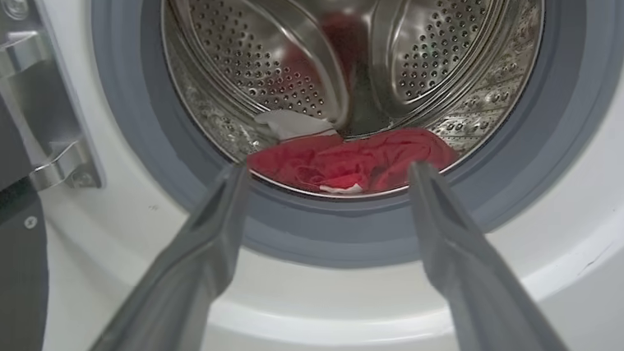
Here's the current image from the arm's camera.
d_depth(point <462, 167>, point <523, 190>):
7.0cm
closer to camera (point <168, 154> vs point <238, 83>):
Point <168, 154>
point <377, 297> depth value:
37.7cm
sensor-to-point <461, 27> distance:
62.4cm
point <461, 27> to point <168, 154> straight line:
52.2cm
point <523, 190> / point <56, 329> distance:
42.3cm
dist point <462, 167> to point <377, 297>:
14.5cm
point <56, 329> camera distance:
38.5cm
